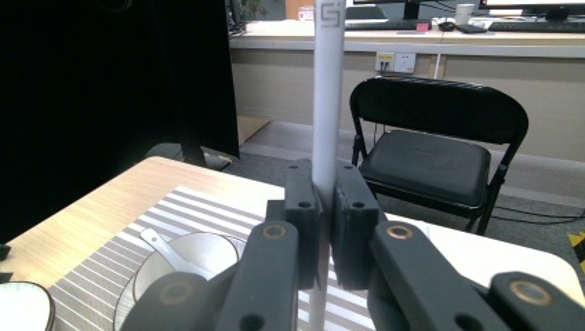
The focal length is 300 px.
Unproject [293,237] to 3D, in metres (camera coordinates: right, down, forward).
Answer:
(0.000, 0.017, 0.069)

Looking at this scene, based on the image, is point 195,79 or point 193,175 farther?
point 195,79

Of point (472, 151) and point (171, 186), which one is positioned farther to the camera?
point (472, 151)

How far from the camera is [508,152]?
75.9 centimetres

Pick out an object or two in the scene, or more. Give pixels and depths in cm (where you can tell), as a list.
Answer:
- long beige desk (413, 36): 129.1 cm
- black folding metal chair (429, 138)
- white wall socket (396, 62): 133.0 cm

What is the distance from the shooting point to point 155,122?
1737 mm

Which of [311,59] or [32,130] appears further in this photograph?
[311,59]

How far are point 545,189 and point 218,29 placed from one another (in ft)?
5.716

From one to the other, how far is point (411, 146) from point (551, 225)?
79.2 centimetres

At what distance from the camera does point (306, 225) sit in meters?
0.078

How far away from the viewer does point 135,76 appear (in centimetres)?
155.2

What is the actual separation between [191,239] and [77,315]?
174 millimetres

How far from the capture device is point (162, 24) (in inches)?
55.28

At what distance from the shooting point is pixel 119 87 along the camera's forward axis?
1.494 m

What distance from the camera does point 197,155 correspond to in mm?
1824

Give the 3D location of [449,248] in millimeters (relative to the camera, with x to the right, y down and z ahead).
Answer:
(224, 120, 424)

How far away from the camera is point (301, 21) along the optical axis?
6.156ft

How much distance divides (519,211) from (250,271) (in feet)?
5.620
